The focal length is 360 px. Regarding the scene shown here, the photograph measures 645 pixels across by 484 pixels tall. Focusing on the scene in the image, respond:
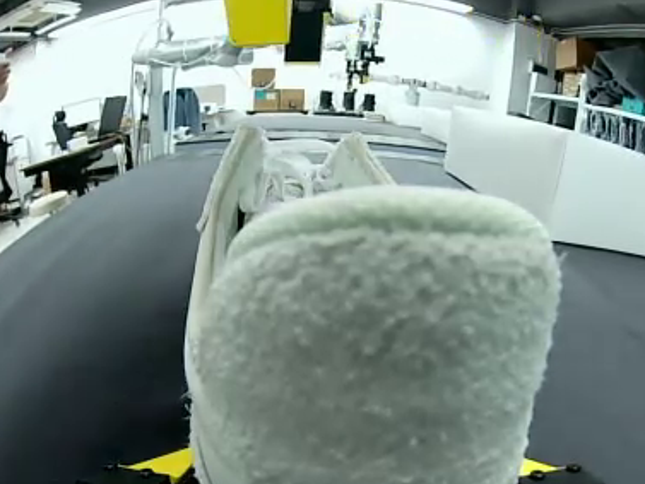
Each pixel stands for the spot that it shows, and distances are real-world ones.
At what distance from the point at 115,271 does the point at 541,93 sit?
5.227 meters

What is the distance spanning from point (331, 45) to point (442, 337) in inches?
93.18

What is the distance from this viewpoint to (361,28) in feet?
4.633

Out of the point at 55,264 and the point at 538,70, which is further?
the point at 538,70

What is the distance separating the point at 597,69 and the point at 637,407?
13.371ft

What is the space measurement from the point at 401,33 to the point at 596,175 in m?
4.318

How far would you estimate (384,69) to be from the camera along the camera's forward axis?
3.949m

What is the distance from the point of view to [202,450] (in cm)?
5.9

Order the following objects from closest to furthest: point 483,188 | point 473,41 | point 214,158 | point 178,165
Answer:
point 483,188, point 178,165, point 214,158, point 473,41

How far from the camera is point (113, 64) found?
368.7 cm

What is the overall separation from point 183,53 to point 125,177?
48.86 inches

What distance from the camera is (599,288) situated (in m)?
0.279

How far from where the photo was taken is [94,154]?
1.604 m

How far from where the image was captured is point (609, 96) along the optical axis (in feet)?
8.220

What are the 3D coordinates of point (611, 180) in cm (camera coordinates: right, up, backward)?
(35.6, 10.1, -34.2)

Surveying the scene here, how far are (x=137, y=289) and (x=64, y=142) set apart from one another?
15.344 feet

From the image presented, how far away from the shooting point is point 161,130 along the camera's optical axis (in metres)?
1.919

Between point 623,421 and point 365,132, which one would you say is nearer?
point 623,421

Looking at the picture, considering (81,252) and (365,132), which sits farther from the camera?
(365,132)

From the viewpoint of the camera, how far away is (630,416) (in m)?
0.130

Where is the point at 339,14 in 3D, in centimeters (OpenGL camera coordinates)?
(5.6, 103.0, -137.3)

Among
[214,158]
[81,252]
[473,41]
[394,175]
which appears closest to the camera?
[81,252]

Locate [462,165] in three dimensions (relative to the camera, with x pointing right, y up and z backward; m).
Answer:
(0.254, 0.152, -0.625)
